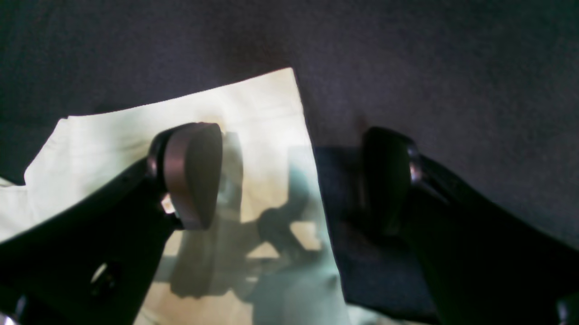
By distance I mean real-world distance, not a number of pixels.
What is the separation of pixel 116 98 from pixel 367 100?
0.455ft

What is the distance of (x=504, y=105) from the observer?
112mm

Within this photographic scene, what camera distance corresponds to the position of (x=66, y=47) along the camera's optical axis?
14.2 cm

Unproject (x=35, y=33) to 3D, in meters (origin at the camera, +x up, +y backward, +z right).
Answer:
(0.077, -0.144, -0.151)

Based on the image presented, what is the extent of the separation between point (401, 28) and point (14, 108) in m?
0.230

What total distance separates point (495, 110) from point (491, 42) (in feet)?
0.100

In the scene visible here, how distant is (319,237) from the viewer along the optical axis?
13.2cm

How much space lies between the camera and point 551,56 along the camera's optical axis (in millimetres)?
106

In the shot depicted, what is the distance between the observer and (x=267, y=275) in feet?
0.457

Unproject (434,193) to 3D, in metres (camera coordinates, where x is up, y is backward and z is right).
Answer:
(-0.008, -0.065, 0.038)

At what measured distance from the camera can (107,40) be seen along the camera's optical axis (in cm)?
13.7

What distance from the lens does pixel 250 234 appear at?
136 millimetres

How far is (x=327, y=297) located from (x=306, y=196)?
59 millimetres

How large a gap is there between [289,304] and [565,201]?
146mm

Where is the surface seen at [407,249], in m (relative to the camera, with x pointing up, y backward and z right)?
(-0.045, -0.128, 0.061)

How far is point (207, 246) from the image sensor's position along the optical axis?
0.457 ft

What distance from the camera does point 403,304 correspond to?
0.134 meters

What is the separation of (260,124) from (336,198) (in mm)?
55
